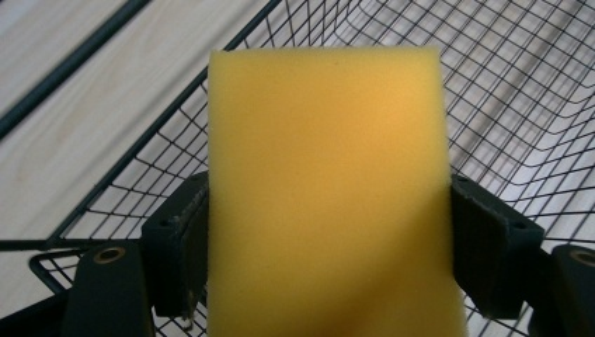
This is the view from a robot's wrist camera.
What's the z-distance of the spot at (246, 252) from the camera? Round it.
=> approx. 8cm
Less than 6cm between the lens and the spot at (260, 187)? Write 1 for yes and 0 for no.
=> 0
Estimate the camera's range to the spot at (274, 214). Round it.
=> approx. 8cm
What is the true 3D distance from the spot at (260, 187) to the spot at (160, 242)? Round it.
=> approx. 3cm
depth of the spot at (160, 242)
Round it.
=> approx. 6cm
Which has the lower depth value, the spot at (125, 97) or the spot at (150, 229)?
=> the spot at (150, 229)
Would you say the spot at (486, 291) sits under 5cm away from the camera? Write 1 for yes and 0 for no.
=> 0
